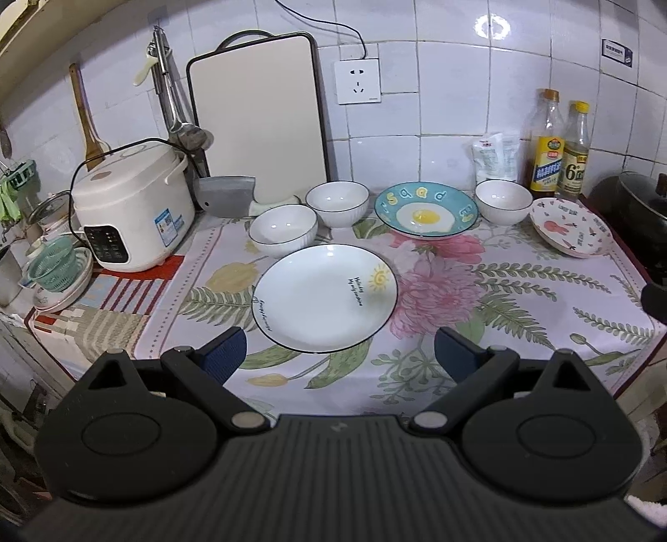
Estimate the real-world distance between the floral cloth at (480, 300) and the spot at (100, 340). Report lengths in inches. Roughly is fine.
25 inches
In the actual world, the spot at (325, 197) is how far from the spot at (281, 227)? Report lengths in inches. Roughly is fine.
Somewhere around 4 inches.
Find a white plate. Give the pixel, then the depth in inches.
(324, 296), 18 inches
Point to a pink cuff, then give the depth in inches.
No pink cuff in view, so I can't say.
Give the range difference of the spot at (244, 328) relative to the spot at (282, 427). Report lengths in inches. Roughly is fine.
Just about 15 inches.
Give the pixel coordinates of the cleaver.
(225, 195)
